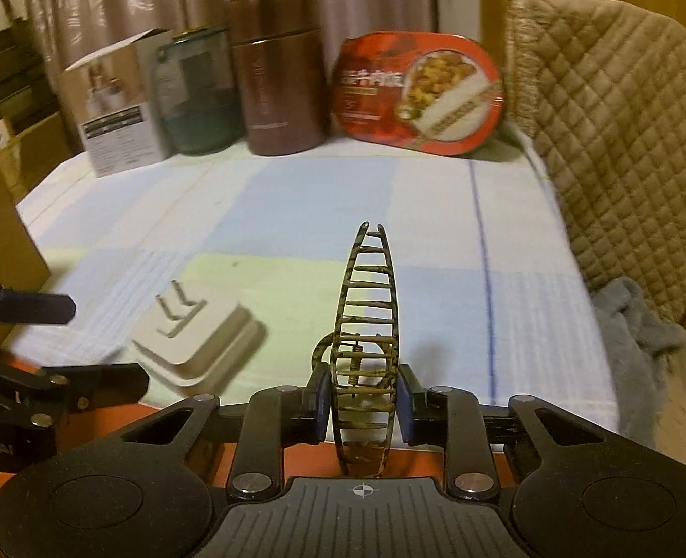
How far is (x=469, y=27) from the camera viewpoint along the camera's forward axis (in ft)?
1.54

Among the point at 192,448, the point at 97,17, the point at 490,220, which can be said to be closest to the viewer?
the point at 192,448

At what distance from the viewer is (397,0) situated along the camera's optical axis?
40.90 inches

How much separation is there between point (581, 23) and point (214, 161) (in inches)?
19.36

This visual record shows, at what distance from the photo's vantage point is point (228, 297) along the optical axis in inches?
8.39

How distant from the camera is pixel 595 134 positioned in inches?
14.66

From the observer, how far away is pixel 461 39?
1.016ft

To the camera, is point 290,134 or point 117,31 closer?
point 290,134

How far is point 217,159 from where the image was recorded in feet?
1.47

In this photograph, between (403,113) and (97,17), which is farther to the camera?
(97,17)

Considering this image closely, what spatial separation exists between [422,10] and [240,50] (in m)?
0.98

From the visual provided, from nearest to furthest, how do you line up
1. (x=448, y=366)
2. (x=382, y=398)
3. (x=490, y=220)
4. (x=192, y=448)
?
(x=192, y=448)
(x=382, y=398)
(x=448, y=366)
(x=490, y=220)

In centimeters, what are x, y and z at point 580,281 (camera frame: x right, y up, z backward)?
(16.2, -0.2, -22.2)

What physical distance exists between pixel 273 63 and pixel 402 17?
1021mm

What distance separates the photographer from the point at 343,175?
368mm

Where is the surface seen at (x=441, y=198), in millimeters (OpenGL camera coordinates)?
(85, 70, -317)

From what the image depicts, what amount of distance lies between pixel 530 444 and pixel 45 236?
53.5 cm

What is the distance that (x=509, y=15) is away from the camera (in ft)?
1.15

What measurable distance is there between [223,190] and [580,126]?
43.2 cm

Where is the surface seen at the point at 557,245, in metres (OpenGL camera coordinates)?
(0.161, 0.025, -0.253)

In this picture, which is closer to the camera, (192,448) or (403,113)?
(192,448)

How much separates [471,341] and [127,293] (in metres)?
0.26

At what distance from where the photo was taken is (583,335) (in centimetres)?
19.0
